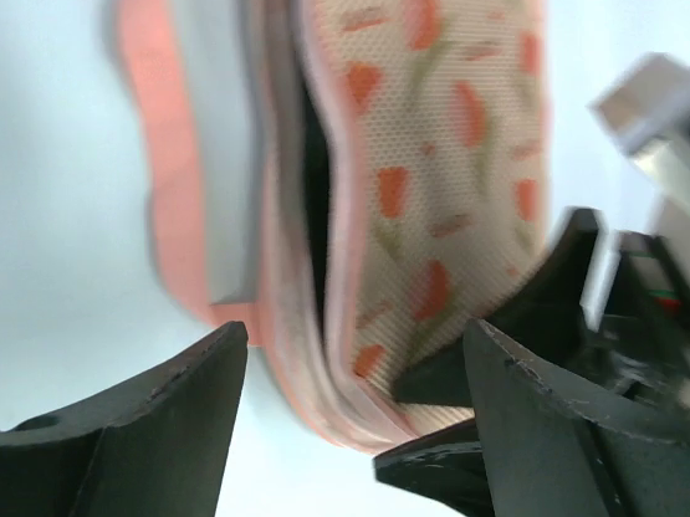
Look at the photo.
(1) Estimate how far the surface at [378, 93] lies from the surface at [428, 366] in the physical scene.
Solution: Roughly 123 mm.
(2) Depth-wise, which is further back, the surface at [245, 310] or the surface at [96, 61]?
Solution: The surface at [245, 310].
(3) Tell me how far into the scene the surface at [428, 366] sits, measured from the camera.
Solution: Roughly 219 mm.
